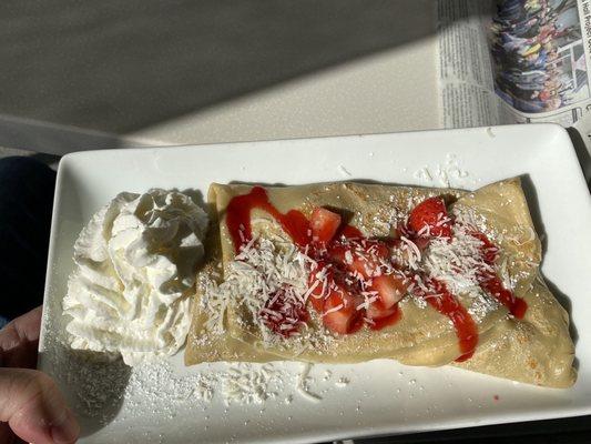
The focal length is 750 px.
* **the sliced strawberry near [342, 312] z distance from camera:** 36.6 cm
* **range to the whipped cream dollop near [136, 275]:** 37.9 cm
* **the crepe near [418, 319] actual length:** 18.4 cm
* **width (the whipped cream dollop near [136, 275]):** 6.3 cm
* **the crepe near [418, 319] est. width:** 8.4 cm
